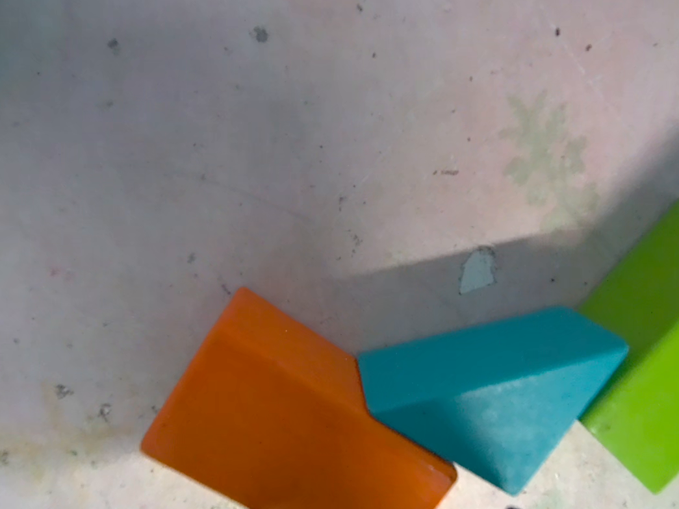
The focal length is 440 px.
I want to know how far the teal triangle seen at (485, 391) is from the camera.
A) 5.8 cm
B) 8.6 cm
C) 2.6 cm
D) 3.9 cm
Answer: B
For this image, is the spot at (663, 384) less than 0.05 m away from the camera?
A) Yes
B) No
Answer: B
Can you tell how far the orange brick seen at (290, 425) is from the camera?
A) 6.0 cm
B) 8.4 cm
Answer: B
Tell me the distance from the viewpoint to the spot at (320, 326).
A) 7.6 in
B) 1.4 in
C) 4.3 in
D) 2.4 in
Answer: C
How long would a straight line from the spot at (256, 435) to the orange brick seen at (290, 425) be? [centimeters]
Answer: 0.6 cm
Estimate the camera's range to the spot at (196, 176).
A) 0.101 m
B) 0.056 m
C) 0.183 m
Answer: A
